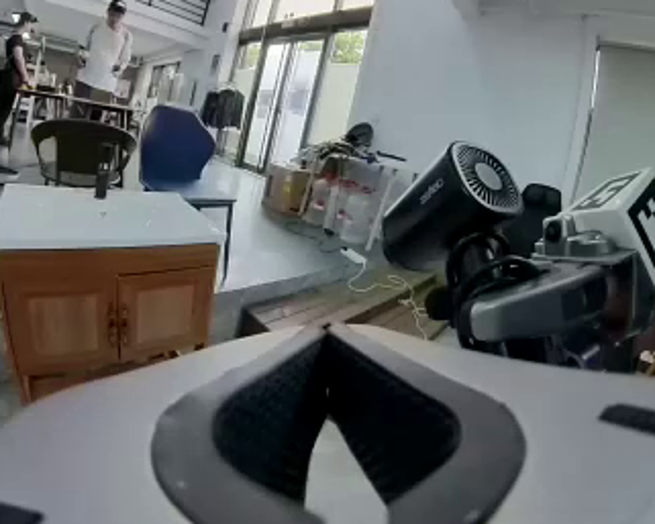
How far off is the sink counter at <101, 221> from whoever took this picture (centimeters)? approximately 75 centimeters
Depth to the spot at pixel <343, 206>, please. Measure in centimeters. approximately 283 centimeters
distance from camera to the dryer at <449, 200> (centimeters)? approximately 20 centimeters
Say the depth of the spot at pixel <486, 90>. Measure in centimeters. approximately 229 centimeters
